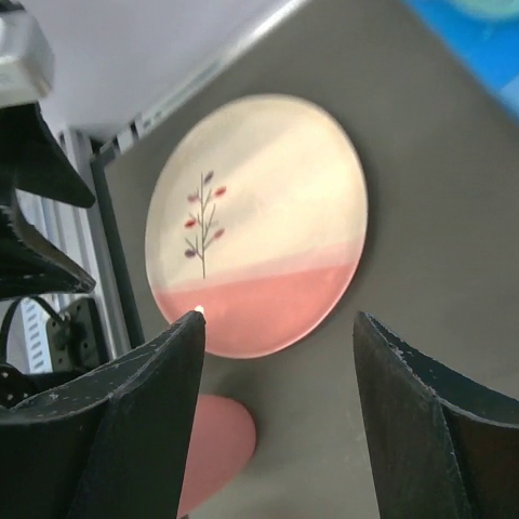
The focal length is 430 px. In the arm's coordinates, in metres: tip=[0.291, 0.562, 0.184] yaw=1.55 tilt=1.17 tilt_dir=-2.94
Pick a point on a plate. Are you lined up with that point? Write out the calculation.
Plate: at (257, 224)
Going straight down, the gripper lands at: (383, 342)
Error right in the image ≈ -0.094 m
Error up in the image ≈ 0.094 m
Image right, in the arm's axes = (cos(yaw), sin(yaw)) = (cos(1.55), sin(1.55)) = (0.021, 1.000)
Image up, in the arm's axes = (-sin(yaw), cos(yaw)) = (-1.000, 0.021)
Move = error right × image right + error up × image up = -0.094 × (0.021, 1.000) + 0.094 × (-1.000, 0.021) = (-0.096, -0.092) m
New position = tip + move = (0.291, 0.562) + (-0.096, -0.092) = (0.195, 0.470) m
Length of the move = √((-0.096)² + (-0.092)²) = 0.133 m
Lined up (within 0.02 m)? 0.133 ≥ 0.02, so no
